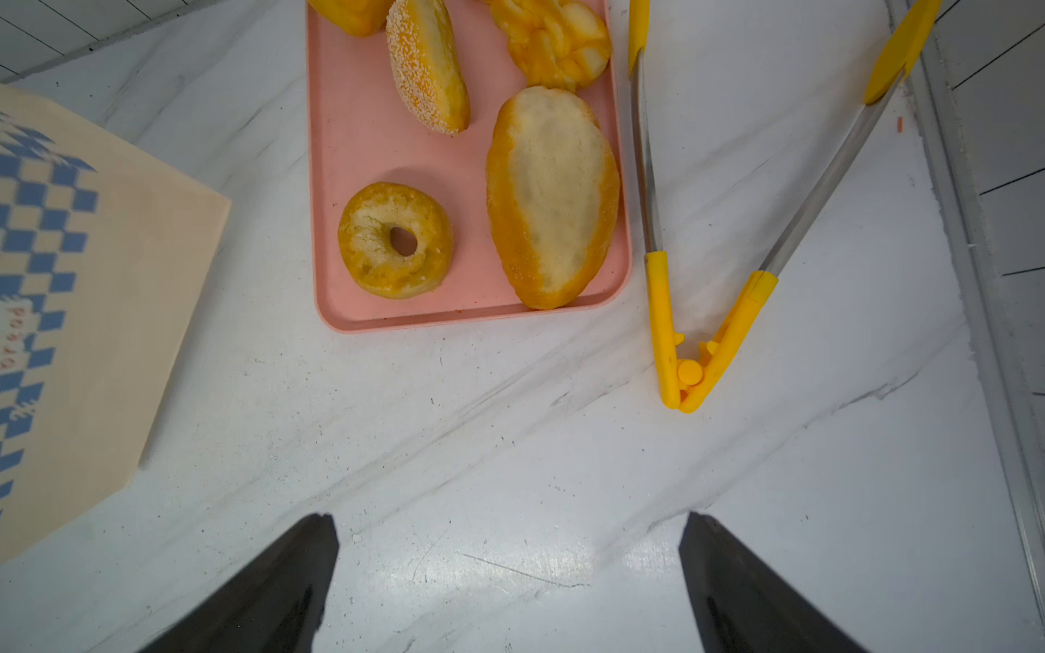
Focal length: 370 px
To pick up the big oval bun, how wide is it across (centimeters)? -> about 9.0 cm
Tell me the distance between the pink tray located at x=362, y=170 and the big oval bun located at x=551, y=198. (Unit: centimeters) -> about 19.5 cm
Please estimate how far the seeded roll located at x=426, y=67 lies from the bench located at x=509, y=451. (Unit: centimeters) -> about 27.5 cm
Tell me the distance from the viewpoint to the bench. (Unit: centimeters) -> about 29.2 cm
